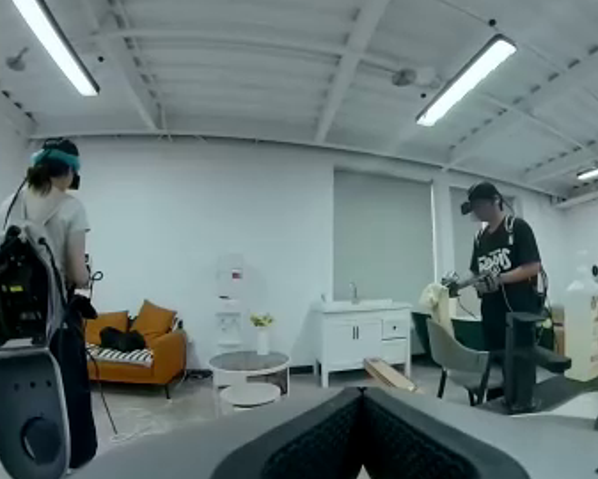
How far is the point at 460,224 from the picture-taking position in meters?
3.425

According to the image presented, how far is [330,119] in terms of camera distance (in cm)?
262.2

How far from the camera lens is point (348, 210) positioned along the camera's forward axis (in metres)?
3.235

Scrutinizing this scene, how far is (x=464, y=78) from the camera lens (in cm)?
159.0

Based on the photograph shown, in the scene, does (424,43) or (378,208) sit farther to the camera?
(378,208)

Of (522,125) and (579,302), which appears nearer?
(579,302)

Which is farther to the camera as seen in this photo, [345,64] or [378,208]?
[378,208]

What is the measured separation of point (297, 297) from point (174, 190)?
1796 millimetres

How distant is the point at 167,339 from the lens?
2.336 meters

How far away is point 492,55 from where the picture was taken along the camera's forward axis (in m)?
1.307

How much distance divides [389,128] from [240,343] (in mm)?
2866

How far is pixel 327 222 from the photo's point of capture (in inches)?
122.34

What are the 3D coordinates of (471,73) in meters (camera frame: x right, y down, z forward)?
(1.179, -1.255, 1.519)

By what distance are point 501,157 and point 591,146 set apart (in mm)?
1358

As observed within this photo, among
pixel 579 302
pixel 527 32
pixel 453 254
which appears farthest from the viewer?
pixel 453 254

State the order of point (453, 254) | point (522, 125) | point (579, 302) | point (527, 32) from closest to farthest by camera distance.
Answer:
point (579, 302)
point (527, 32)
point (522, 125)
point (453, 254)

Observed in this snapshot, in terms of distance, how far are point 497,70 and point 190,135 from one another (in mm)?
3261

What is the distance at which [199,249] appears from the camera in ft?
9.521

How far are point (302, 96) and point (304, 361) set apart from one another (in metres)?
2.774

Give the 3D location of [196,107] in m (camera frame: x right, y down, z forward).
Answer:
(-1.150, -1.416, 2.792)

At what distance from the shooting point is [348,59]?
1815mm

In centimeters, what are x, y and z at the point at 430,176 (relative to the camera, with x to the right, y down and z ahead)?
(184.5, -94.1, 348.0)

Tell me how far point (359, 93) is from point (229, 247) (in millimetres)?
2067
